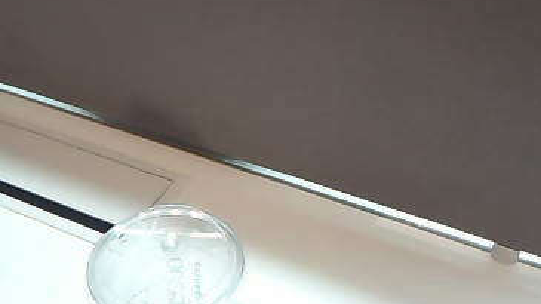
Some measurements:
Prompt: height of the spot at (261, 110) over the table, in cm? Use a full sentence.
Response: Measured up from the table, the spot at (261, 110) is at 9.7 centimeters.

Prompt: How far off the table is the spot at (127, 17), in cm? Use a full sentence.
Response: The spot at (127, 17) is 16.5 centimeters above the table.

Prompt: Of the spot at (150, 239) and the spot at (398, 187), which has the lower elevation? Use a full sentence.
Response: The one that's lower is the spot at (398, 187).

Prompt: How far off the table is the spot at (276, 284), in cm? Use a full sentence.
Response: Relative to the table, the height of the spot at (276, 284) is 0.0 centimeters.

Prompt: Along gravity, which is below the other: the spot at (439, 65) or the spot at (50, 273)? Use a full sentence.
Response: Of the spot at (439, 65) and the spot at (50, 273), the spot at (50, 273) is lower.

